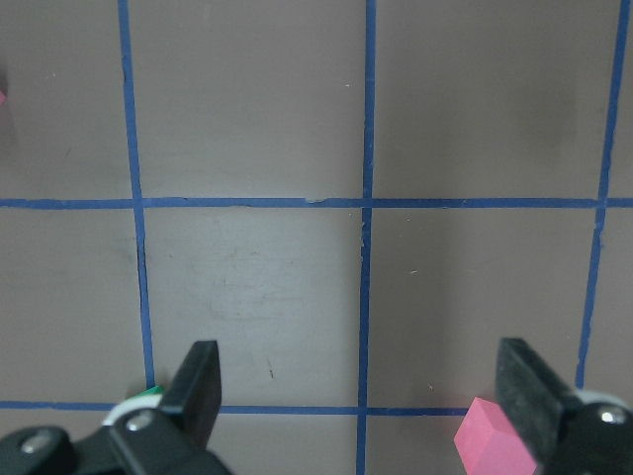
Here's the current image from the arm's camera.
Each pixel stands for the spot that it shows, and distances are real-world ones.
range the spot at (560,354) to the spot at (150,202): 46.6 centimeters
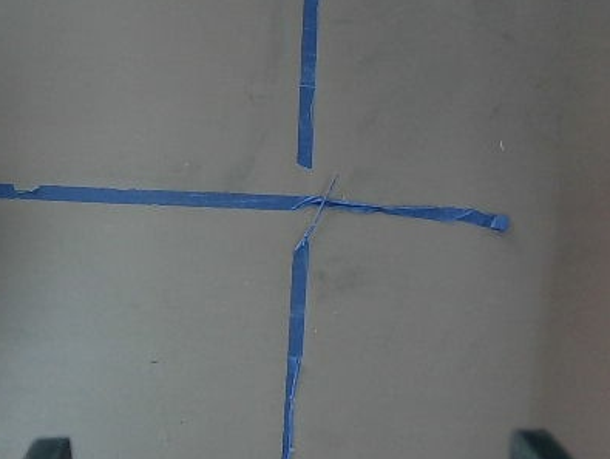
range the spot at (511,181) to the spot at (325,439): 20.6 centimeters
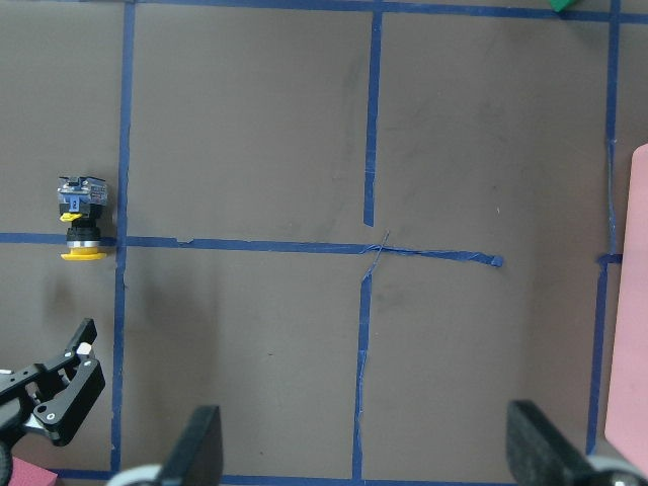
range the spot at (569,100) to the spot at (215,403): 45.7 centimeters
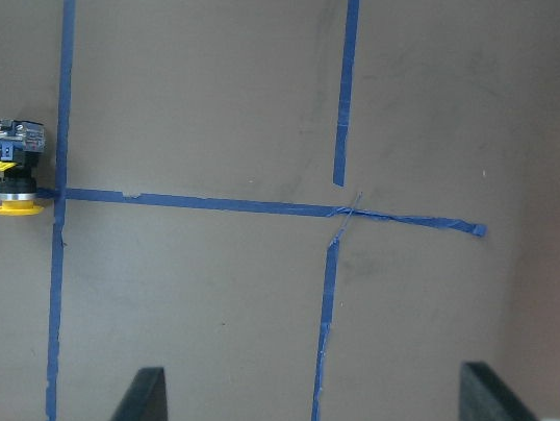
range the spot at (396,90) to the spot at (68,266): 32.5 centimeters
